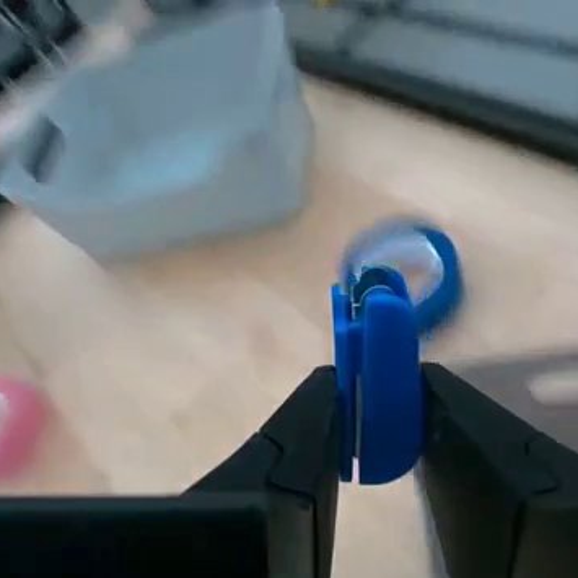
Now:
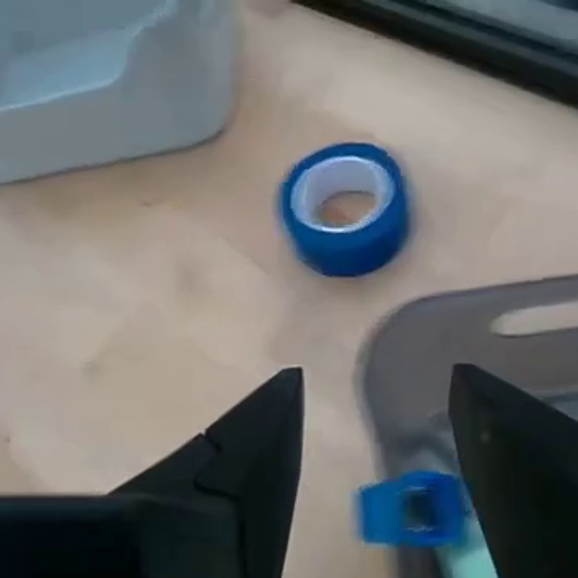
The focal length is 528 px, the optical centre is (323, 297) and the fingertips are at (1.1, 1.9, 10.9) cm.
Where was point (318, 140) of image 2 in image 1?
[379, 218]
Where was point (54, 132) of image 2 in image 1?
[158, 216]
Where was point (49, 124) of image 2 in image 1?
[154, 210]
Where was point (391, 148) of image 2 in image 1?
[447, 226]
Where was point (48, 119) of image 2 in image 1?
[154, 206]
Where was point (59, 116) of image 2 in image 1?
[163, 203]
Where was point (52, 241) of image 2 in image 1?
[150, 307]
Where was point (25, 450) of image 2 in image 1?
[121, 487]
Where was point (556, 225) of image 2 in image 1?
out of view
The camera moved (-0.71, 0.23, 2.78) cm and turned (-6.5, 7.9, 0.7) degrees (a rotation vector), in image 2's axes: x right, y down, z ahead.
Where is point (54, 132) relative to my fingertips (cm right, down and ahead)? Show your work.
Same point in image 1: (158, 216)
Lens distortion: small, but the shift is too small to rely on once the turn is undone
Estimated depth ≈ 28.2 cm
Right of the camera ≈ -14.5 cm
Down from the camera ≈ -8.9 cm
From the fingertips = (right, down, depth) - fingertips = (-14.5, -8.9, 28.2) - (1.1, 1.9, 10.9) = (-15.6, -10.8, 17.3) cm
Between the fingers? no
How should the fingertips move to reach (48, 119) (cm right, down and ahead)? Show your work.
Same point in image 1: (154, 206)
Lens distortion: small, but the shift is too small to rely on once the turn is undone
Estimated depth ≈ 27.2 cm
Right of the camera ≈ -14.3 cm
Down from the camera ≈ -9.3 cm
From the fingertips = (right, down, depth) - fingertips = (-14.3, -9.3, 27.2) - (1.1, 1.9, 10.9) = (-15.4, -11.2, 16.3) cm
Between the fingers? no
